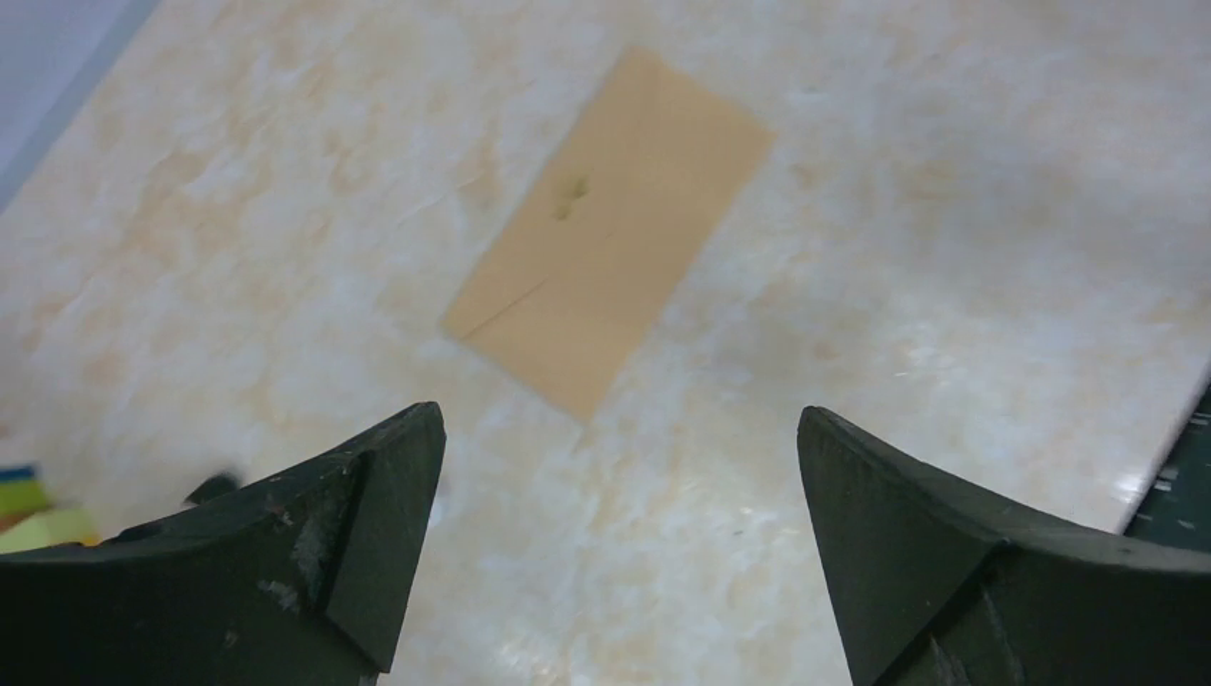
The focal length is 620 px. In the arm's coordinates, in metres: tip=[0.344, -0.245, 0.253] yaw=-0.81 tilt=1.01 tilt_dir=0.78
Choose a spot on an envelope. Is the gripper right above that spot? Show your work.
Envelope: pixel (581, 267)
Where the gripper would land: (627, 429)
Error right in the image ≈ -0.029 m
Error up in the image ≈ 0.100 m
Image right, in the arm's axes = (cos(yaw), sin(yaw)) = (cos(-0.81), sin(-0.81)) = (0.689, -0.724)
Image up, in the arm's axes = (-sin(yaw), cos(yaw)) = (0.724, 0.689)
Move = error right · image right + error up · image up = -0.029 · (0.689, -0.724) + 0.100 · (0.724, 0.689) = (0.052, 0.090) m
Goal = tip + move = (0.344, -0.245) + (0.052, 0.090) = (0.396, -0.155) m
Distance to move = √(0.052² + 0.090²) = 0.104 m
Lined up (within 0.02 m)? 0.104 ≥ 0.02, so no
